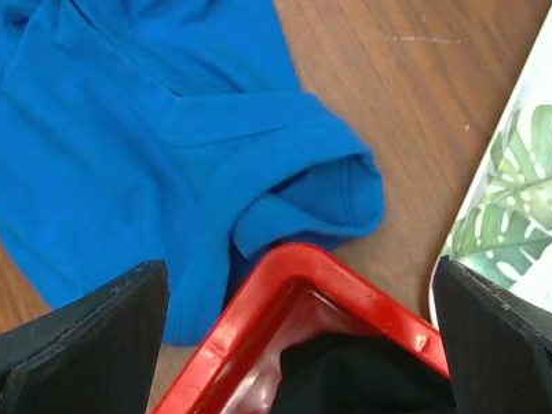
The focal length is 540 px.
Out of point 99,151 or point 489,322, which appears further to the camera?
point 99,151

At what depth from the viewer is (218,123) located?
262 millimetres

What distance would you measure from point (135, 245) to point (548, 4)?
274mm

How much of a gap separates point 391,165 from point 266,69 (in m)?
0.091

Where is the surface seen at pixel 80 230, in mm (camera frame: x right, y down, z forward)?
(-107, 13, 304)

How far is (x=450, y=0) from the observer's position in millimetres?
315

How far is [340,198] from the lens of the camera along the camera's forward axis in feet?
0.946

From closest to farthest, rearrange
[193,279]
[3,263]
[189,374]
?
[189,374] → [193,279] → [3,263]

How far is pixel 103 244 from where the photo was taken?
300 millimetres

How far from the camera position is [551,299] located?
280mm

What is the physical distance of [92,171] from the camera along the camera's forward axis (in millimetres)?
295

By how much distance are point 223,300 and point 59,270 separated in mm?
95

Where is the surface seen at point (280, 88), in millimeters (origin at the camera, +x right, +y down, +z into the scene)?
(3, -67, 309)

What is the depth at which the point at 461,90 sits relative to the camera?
0.307 m

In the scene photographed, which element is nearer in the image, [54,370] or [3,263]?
[54,370]

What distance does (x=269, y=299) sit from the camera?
228 millimetres

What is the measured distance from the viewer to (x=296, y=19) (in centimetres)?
32.5

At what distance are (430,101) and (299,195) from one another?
0.101 metres

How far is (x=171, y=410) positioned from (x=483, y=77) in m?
0.242

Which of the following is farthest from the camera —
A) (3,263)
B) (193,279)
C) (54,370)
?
(3,263)

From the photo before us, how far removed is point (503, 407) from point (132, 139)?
9.64 inches

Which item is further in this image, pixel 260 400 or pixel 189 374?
pixel 260 400

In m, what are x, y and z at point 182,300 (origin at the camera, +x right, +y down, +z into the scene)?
(-0.047, 0.048, 0.279)
